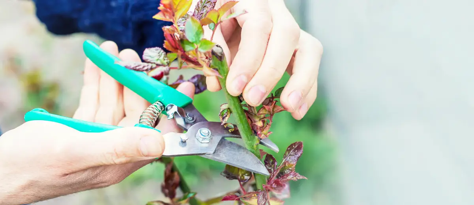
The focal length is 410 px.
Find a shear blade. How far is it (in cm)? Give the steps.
Location: (237, 157)
Edges: (201, 155), (269, 173)
Size in the image = √((269 - 201)² + (173 - 155)²) = 70 px
Real size ≈ 5.5 cm
Distance from the camera = focal length · real size / size in the image = 410 · 5.5 / 70 = 32.2 cm
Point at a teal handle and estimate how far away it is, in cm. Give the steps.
Location: (72, 121)
Edges: (24, 115), (159, 131)
Size in the image = √((159 - 24)² + (131 - 115)²) = 136 px
Real size ≈ 10.7 cm
Distance from the camera = focal length · real size / size in the image = 410 · 10.7 / 136 = 32.3 cm
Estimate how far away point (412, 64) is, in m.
0.33
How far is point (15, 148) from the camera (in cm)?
31.8
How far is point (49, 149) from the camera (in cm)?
30.3
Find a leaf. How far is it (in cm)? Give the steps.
Location: (137, 66)
Edges: (115, 63), (156, 67)
Size in the image = √((156 - 115)² + (67 - 63)²) = 41 px
Real size ≈ 2.7 cm
Distance from the camera = focal length · real size / size in the image = 410 · 2.7 / 41 = 27.0 cm
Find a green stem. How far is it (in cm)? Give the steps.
Location: (237, 110)
Edges: (215, 46), (264, 183)
Size in the image = √((264 - 215)² + (183 - 46)²) = 145 px
Real size ≈ 10.3 cm
Distance from the camera = focal length · real size / size in the image = 410 · 10.3 / 145 = 29.1 cm
